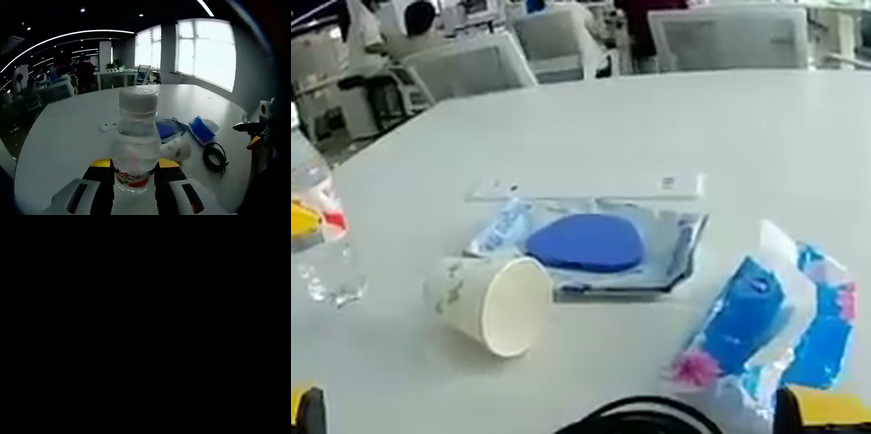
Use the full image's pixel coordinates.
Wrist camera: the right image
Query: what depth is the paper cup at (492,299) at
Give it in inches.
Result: 11.2 inches
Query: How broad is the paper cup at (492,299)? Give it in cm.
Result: 9.3 centimetres
